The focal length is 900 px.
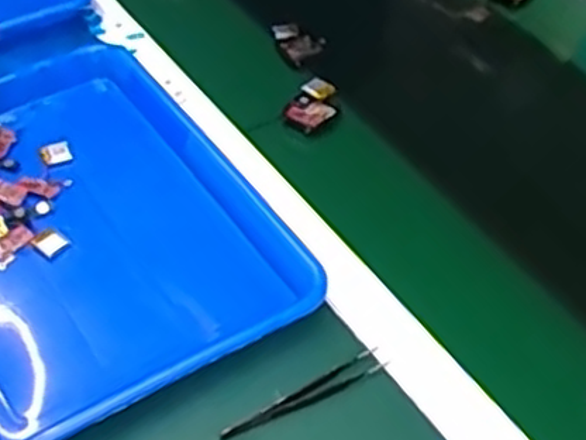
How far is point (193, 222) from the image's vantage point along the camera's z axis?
638mm

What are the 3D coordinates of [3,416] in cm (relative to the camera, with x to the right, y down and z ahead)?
(-17.7, 12.0, 54.0)

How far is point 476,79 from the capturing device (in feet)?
4.427

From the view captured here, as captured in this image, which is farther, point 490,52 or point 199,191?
point 490,52

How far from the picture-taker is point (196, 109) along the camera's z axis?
754 millimetres

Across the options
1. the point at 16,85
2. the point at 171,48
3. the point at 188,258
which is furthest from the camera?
the point at 171,48

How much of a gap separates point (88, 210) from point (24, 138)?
98mm

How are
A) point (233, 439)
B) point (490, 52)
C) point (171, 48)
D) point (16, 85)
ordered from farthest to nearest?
point (490, 52)
point (171, 48)
point (16, 85)
point (233, 439)

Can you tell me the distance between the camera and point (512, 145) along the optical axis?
45.47 inches

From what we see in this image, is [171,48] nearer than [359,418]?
No

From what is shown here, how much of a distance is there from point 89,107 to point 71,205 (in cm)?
10.8

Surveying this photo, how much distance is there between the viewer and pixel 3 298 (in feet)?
1.947

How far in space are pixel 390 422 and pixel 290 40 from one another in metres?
0.373

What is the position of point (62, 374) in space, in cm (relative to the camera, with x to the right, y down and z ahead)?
(-14.6, 9.8, 56.3)

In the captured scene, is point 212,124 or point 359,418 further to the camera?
point 212,124

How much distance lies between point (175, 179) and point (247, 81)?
1.069ft

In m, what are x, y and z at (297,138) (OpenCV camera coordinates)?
(0.004, -0.063, 0.706)

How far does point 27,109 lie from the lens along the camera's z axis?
718mm

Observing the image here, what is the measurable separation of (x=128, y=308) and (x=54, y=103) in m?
0.216

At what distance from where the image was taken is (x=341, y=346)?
564mm

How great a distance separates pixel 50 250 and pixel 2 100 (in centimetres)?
16.2

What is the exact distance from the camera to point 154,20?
0.859m

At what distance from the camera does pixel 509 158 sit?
1.154 meters
